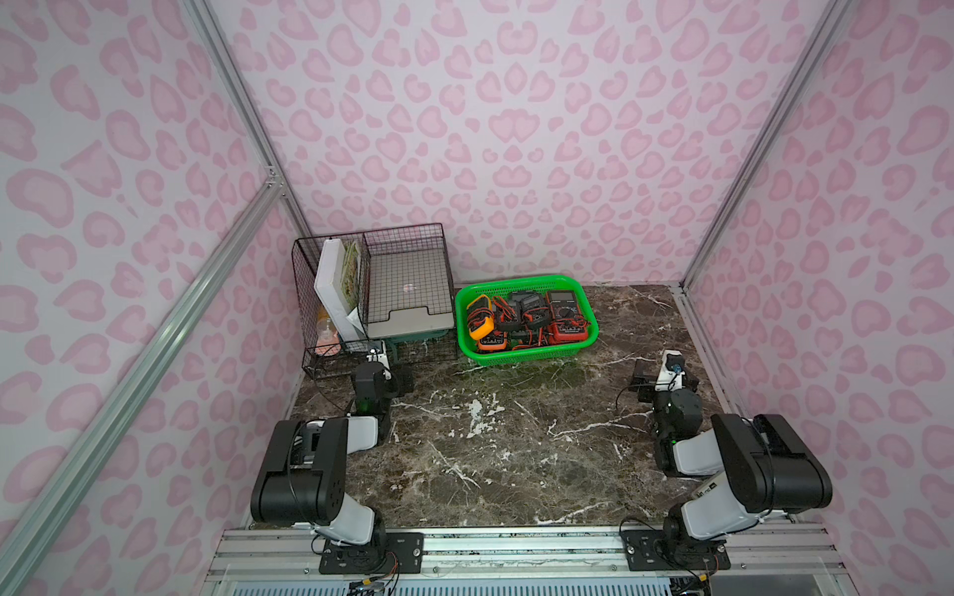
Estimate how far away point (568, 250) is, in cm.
117.1
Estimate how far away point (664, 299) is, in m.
1.197
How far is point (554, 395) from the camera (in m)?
0.979
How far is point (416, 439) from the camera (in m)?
0.907
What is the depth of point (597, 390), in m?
0.990
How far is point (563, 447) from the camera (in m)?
0.890
